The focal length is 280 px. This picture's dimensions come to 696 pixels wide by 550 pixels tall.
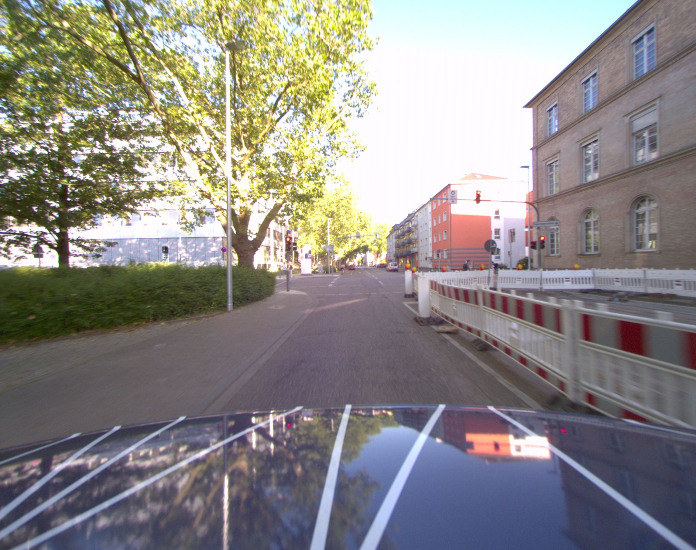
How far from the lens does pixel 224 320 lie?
334 inches

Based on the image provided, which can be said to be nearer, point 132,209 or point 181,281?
point 181,281

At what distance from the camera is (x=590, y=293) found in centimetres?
1287

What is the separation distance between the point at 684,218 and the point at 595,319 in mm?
8778

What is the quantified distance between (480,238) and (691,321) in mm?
31610

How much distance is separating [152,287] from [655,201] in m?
20.5

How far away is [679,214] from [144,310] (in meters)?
20.2

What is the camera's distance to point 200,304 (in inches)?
330

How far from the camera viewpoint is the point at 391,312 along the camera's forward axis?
9.42 meters

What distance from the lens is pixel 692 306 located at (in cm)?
899

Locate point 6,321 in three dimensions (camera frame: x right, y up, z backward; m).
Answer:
(-6.64, -0.90, -5.42)

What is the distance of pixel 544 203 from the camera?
65.7ft

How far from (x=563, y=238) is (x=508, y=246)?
20.6m

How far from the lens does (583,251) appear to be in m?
16.9

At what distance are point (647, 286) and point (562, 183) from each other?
33.2 feet

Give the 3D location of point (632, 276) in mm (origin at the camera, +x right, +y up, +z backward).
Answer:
(11793, -33, -11446)

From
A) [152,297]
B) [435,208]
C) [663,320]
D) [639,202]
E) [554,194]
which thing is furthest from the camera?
[435,208]

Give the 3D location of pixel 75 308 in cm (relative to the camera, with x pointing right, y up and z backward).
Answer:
(-594, -72, -606)

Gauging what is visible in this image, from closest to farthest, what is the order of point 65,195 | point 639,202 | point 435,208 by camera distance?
point 639,202, point 65,195, point 435,208

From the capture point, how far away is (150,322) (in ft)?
23.2

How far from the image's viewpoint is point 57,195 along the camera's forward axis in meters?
15.5

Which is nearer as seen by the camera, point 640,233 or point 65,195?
point 640,233

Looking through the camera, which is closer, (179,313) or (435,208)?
(179,313)
